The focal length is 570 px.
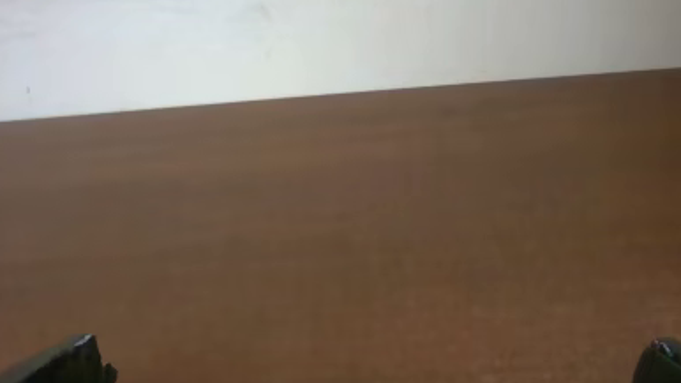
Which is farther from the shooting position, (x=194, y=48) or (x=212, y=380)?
(x=194, y=48)

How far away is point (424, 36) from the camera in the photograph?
58.9 cm

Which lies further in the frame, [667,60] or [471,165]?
[667,60]

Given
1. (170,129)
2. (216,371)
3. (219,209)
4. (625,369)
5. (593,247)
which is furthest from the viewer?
(170,129)

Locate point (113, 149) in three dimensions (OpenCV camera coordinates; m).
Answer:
(-0.219, -0.042, 0.565)

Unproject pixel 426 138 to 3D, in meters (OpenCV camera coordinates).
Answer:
(0.079, -0.049, 0.521)

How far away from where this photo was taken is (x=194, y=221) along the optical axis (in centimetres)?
44.3

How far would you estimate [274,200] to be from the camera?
18.07 inches

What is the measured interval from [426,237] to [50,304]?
250 mm

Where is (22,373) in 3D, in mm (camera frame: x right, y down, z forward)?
(-42, 24, 79)

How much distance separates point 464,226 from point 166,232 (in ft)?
0.720

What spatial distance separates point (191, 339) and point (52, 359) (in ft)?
0.879

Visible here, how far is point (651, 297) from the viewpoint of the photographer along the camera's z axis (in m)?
0.330

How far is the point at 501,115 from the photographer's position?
0.545 meters

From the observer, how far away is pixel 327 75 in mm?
615

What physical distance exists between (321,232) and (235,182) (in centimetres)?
10.9

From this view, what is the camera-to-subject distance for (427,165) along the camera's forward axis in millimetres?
480

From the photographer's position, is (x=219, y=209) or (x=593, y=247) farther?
(x=219, y=209)

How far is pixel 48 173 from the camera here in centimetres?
53.1

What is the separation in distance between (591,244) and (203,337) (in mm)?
252

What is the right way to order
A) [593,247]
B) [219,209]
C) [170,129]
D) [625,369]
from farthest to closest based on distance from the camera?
[170,129], [219,209], [593,247], [625,369]

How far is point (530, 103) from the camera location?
1.843ft

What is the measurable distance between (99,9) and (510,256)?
0.468 metres
